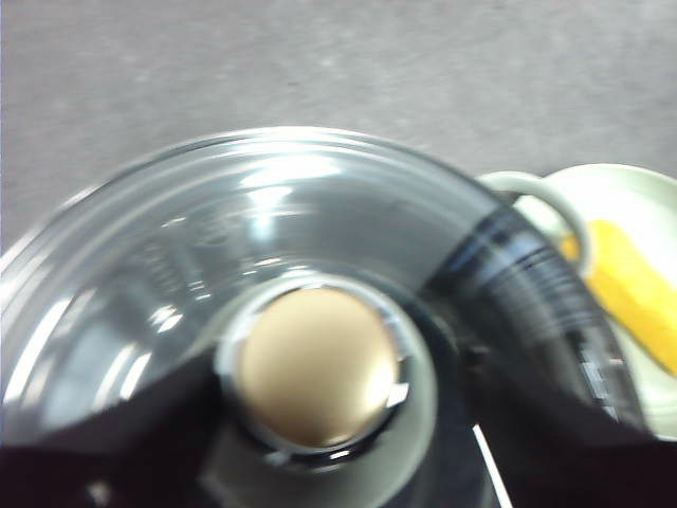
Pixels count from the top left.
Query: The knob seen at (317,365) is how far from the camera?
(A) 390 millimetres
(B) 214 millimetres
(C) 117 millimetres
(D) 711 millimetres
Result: (C) 117 millimetres
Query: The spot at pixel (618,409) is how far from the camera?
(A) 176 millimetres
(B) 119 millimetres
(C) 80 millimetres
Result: (A) 176 millimetres
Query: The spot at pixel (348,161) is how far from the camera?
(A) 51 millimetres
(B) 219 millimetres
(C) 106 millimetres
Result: (B) 219 millimetres
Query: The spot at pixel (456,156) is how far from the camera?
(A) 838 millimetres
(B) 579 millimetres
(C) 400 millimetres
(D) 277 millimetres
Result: (C) 400 millimetres
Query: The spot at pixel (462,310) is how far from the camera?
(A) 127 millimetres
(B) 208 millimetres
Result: (B) 208 millimetres
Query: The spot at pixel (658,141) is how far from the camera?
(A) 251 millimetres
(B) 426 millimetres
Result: (B) 426 millimetres
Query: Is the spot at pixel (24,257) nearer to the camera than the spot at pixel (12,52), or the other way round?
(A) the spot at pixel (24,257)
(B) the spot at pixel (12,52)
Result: (A) the spot at pixel (24,257)
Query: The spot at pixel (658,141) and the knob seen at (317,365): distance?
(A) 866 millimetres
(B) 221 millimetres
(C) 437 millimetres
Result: (C) 437 millimetres
